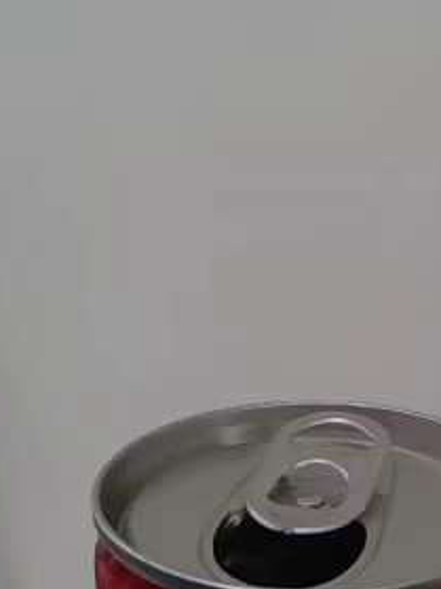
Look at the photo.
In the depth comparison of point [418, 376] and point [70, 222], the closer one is point [418, 376].
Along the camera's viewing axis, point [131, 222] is 40.2cm out.
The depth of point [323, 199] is 31.0cm.
